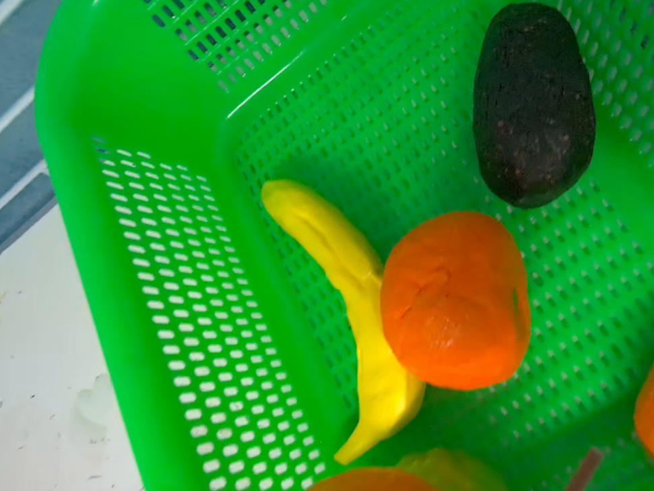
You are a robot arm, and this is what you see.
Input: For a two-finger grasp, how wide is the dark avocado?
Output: Probably around 5.0cm.
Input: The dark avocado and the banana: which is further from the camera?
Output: Looks like the banana.
